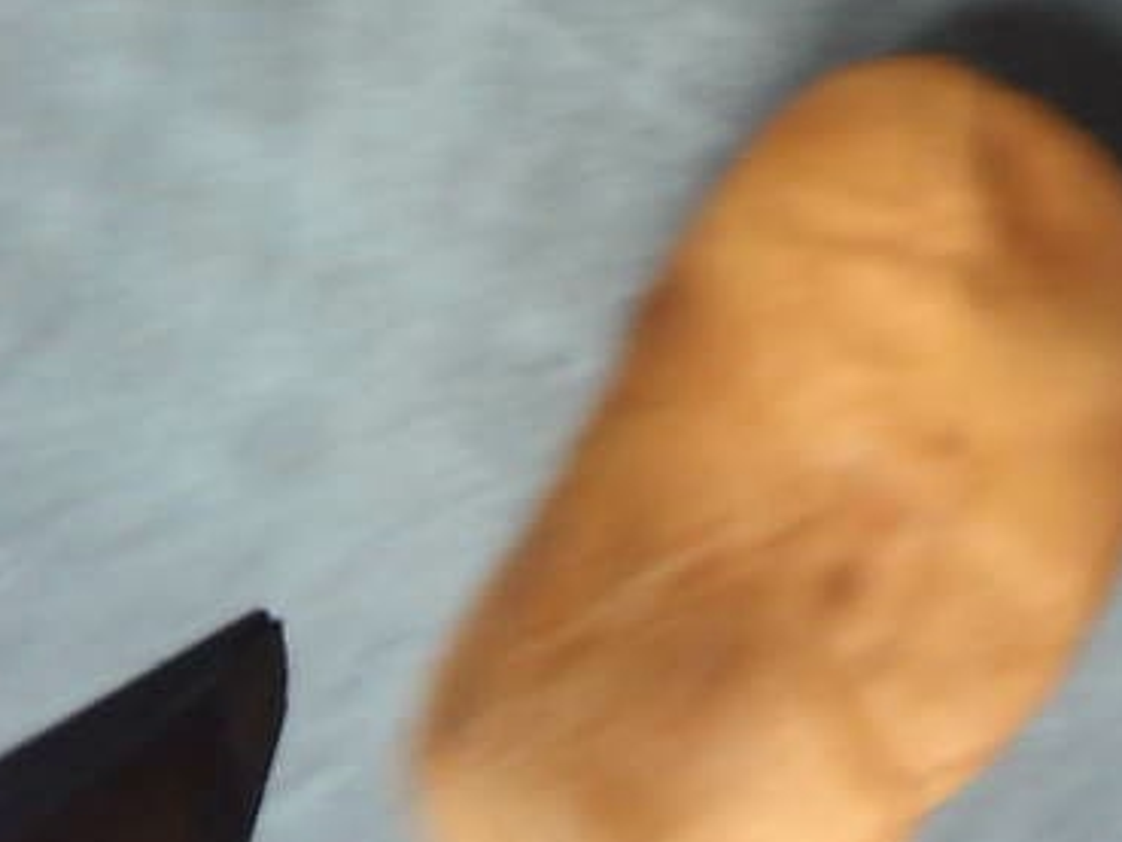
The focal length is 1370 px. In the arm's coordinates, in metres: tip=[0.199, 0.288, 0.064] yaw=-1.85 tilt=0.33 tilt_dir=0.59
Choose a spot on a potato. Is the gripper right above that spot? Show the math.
Potato: at (810, 512)
Where the gripper would land: (737, 653)
Offset right in the picture ≈ 0.006 m
Offset up in the picture ≈ 0.015 m
Picture right, in the arm's axes = (cos(yaw), sin(yaw)) = (cos(-1.85), sin(-1.85)) = (-0.276, -0.961)
Picture up, in the arm's axes = (-sin(yaw), cos(yaw)) = (0.961, -0.276)
Move = offset right × picture right + offset up × picture up = 0.006 × (-0.276, -0.961) + 0.015 × (0.961, -0.276) = (0.013, -0.010) m
New position = tip + move = (0.199, 0.288) + (0.013, -0.010) = (0.212, 0.278) m
Distance to move = √(0.013² + (-0.010)²) = 0.016 m
Lined up (within 0.02 m)? 0.016 < 0.02, so yes
